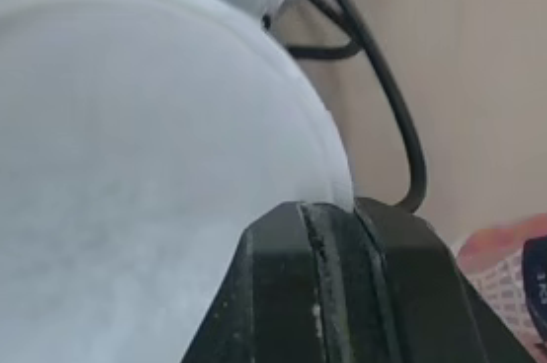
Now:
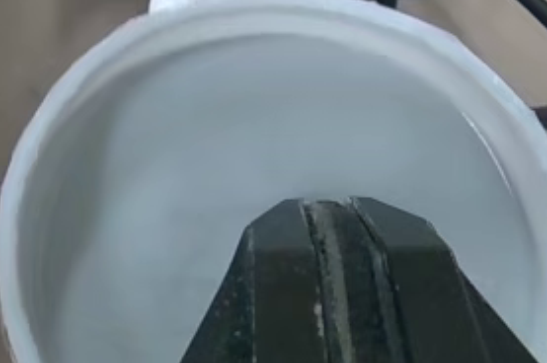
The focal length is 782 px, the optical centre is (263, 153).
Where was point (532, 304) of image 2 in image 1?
out of view
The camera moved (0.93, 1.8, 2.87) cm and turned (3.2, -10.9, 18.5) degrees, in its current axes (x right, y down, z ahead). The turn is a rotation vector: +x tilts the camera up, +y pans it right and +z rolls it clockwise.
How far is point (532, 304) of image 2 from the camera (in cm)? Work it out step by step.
In image 1: out of view, so can't triangulate
Depth ≈ 10.1 cm
